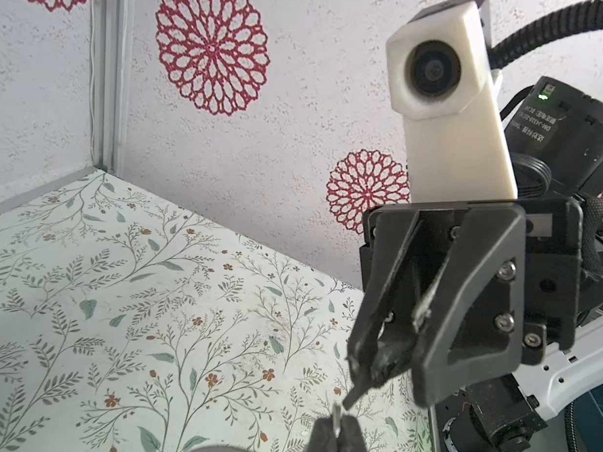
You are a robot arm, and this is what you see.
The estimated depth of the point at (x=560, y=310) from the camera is 13.3 centimeters.
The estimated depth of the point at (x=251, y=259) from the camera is 63.7 centimeters.
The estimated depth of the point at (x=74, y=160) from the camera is 69.6 centimeters.
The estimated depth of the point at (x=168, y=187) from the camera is 76.2 centimeters.
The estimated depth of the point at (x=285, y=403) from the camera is 42.8 centimeters.
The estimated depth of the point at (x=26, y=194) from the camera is 58.1 centimeters.
